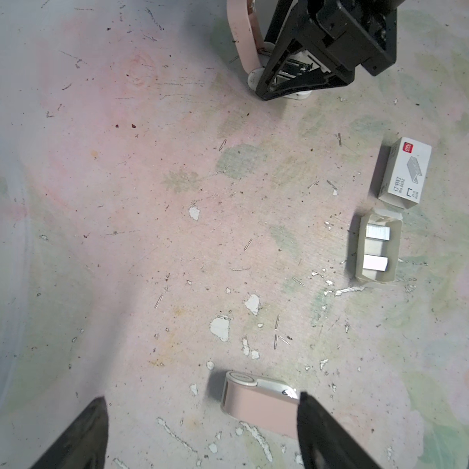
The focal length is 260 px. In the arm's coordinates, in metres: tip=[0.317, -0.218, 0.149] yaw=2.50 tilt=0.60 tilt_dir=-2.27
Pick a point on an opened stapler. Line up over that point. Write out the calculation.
Opened stapler: at (244, 40)
Spot straight below the gripper: (192, 340)
Error right in the picture ≈ 0.040 m
Error up in the picture ≈ 0.224 m
Picture right, in the arm's axes = (cos(yaw), sin(yaw)) = (cos(2.50), sin(2.50)) = (-0.801, 0.598)
Picture up, in the arm's axes = (-sin(yaw), cos(yaw)) = (-0.598, -0.801)
Move = error right × picture right + error up × picture up = 0.040 × (-0.801, 0.598) + 0.224 × (-0.598, -0.801) = (-0.166, -0.156) m
New position = tip + move = (0.317, -0.218) + (-0.166, -0.156) = (0.151, -0.374) m
Length of the move = √((-0.166)² + (-0.156)²) = 0.228 m
Lined up before the move (within 0.02 m)? 0.228 ≥ 0.02, so no
